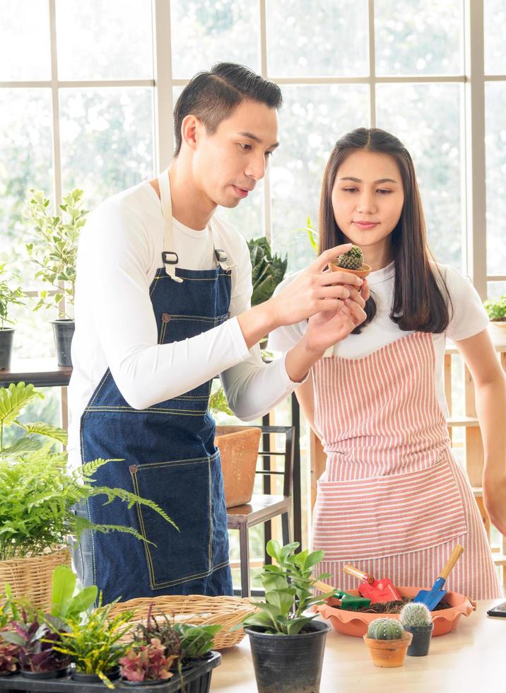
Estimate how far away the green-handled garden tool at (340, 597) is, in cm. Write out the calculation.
Opposite edges: (315, 586), (370, 605)
Physical size parallel to the image plane ≈ 10.0 cm
Apparent size = √((370 − 315)² + (605 − 586)²) = 58 px
Focal length ≈ 1780 px
Distance from the camera = focal length × physical size / apparent size = 1780 × 10.0 / 58 = 306.9 cm
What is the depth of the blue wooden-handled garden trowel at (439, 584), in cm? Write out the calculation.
Opposite edges: (463, 547), (419, 603)
Physical size parallel to the image plane ≈ 12.1 cm
Apparent size = √((463 − 419)² + (603 − 547)²) = 71 px
Distance from the camera = focal length × physical size / apparent size = 1780 × 12.1 / 71 = 303.4 cm
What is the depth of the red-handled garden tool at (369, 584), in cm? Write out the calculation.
Opposite edges: (344, 572), (398, 590)
Physical size parallel to the image plane ≈ 9.8 cm
Apparent size = √((398 − 344)² + (590 − 572)²) = 57 px
Distance from the camera = focal length × physical size / apparent size = 1780 × 9.8 / 57 = 306.0 cm
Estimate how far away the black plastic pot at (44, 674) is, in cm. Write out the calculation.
Opposite edges: (20, 675), (68, 671)
Physical size parallel to the image plane ≈ 7.0 cm
Apparent size = √((68 − 20)² + (675 − 671)²) = 48 px
Distance from the camera = focal length × physical size / apparent size = 1780 × 7.0 / 48 = 259.6 cm
